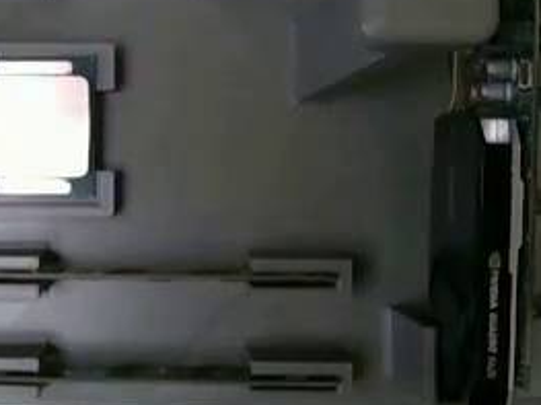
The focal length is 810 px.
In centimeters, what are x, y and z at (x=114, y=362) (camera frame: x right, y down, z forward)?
(-5.9, 6.1, 30.6)

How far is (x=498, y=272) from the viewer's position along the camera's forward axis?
24.8cm

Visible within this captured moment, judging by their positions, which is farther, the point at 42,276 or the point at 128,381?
the point at 128,381

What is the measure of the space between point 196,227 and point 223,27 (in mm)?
76

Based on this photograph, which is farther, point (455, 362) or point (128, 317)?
point (128, 317)

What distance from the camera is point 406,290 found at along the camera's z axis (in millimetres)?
319

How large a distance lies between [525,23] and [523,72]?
14mm

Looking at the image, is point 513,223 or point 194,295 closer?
point 513,223

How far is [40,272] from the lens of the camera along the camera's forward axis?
0.901ft

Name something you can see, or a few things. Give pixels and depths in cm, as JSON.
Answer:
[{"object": "ram", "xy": [151, 369], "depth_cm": 30.7}, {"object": "grey tray", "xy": [225, 155], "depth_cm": 30.9}]

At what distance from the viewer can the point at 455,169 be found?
266 mm

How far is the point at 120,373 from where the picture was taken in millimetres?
302

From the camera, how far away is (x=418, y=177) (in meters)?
0.319

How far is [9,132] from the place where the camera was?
284 mm

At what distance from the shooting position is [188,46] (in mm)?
305

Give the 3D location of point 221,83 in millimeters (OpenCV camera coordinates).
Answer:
(-19, -45, 307)

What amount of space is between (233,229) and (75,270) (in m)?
0.062

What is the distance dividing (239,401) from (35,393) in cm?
7.5
